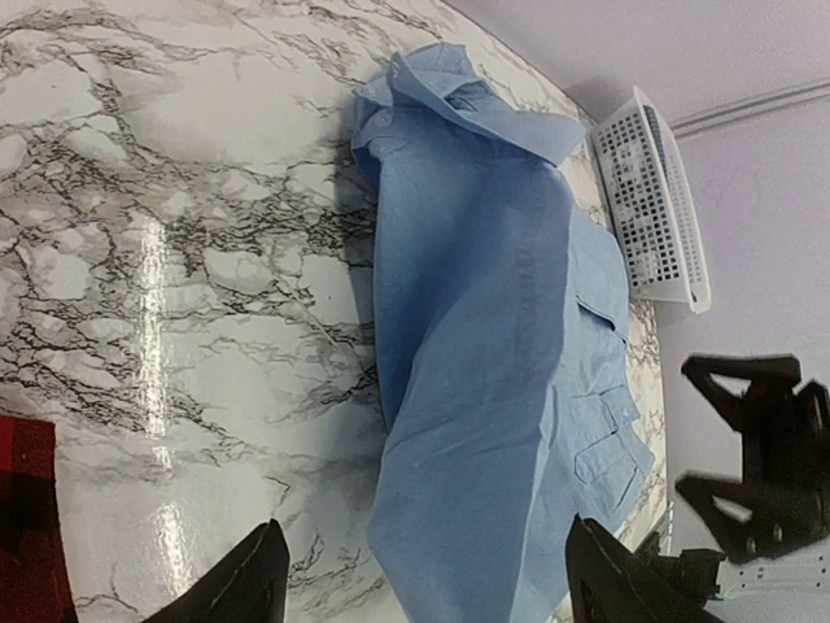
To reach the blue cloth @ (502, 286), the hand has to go right.
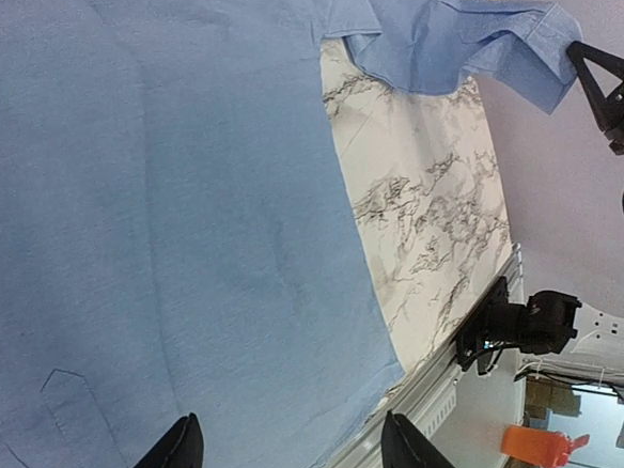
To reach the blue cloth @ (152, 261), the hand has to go left.
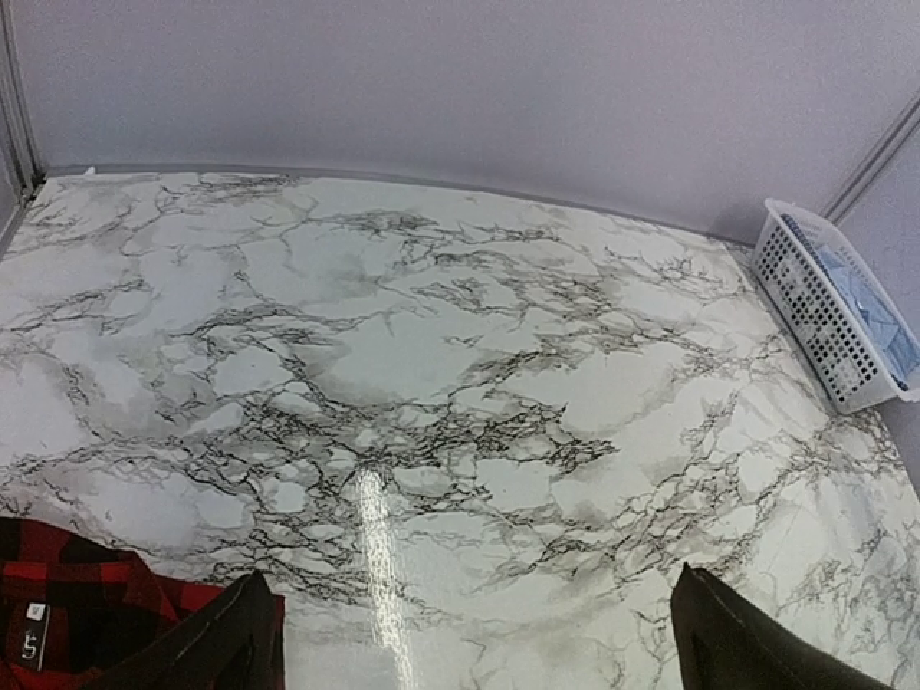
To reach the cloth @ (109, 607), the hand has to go left.
